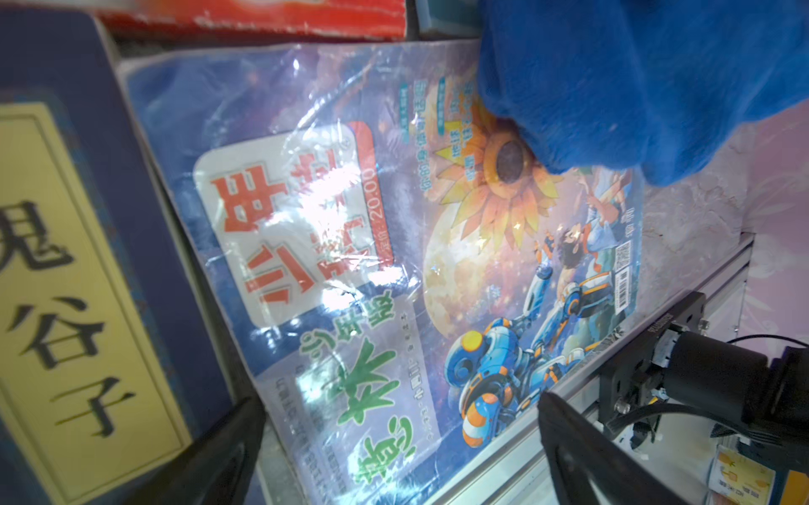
[request] From the camera's view, which side of the gripper is the book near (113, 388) on, left or right?
[reply] left
[request] If I draw an arrow from the gripper to the book, does it point right or left?
[reply] left
